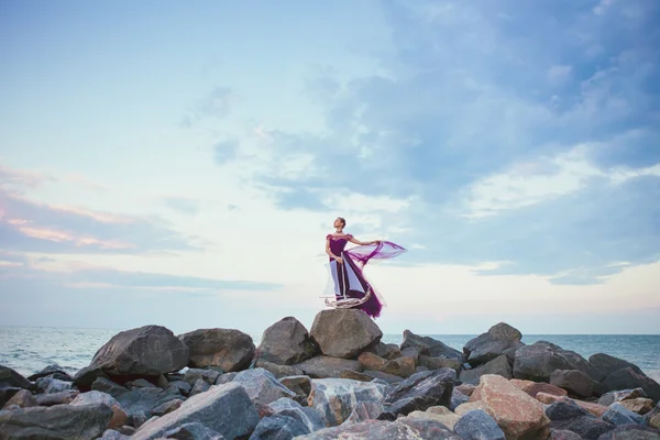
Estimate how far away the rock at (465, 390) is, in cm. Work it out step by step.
Opposite edges: (455, 386), (473, 392)
Actual size ≈ 32.6 cm
Size in pixels = √((473 − 455)² + (392 − 386)²) = 19 px
Focal length ≈ 560 px
Depth = focal length × actual size / size in pixels = 560 × 32.6 / 19 = 960.8 cm
